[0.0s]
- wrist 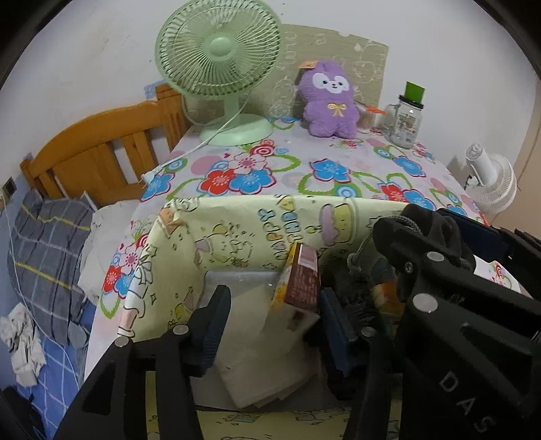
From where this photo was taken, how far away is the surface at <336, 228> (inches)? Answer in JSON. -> {"answer_in": 6}
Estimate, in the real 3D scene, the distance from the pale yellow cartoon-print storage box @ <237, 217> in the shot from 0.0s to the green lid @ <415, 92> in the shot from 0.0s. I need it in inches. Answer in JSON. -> {"answer_in": 21}
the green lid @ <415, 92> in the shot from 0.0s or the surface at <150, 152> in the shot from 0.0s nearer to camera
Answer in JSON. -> {"answer": "green lid @ <415, 92> in the shot from 0.0s"}
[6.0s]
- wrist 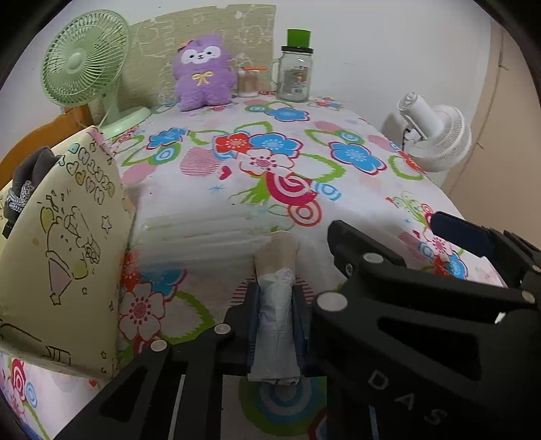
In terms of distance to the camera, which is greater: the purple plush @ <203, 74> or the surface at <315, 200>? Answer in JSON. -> {"answer": "purple plush @ <203, 74>"}
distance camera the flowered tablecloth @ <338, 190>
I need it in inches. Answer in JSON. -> {"answer_in": 8}
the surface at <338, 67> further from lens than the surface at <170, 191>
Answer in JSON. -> {"answer": true}
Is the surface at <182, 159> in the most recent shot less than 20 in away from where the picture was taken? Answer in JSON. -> {"answer": true}
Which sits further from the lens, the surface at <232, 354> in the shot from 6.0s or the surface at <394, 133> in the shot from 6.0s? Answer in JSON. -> {"answer": "surface at <394, 133> in the shot from 6.0s"}
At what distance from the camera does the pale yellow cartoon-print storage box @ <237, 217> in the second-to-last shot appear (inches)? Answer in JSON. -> {"answer_in": 6}
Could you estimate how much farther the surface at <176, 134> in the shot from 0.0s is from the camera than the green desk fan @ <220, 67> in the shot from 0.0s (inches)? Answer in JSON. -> {"answer_in": 10}
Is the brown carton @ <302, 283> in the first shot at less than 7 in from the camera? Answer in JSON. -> {"answer": true}
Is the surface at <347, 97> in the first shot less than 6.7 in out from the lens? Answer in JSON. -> {"answer": false}
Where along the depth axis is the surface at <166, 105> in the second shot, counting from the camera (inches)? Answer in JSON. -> {"answer_in": 17}
